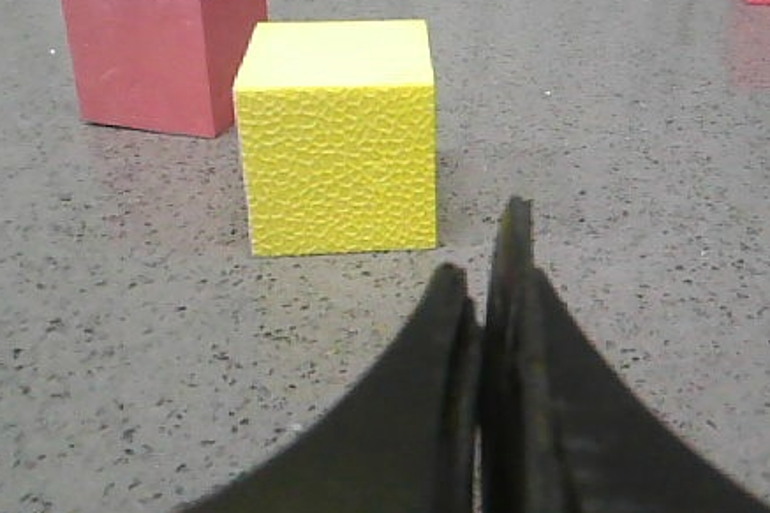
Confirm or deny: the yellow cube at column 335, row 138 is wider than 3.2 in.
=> no
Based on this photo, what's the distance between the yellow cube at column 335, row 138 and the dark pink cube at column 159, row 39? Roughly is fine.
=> 5 in
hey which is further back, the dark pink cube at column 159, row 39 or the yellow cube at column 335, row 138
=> the dark pink cube
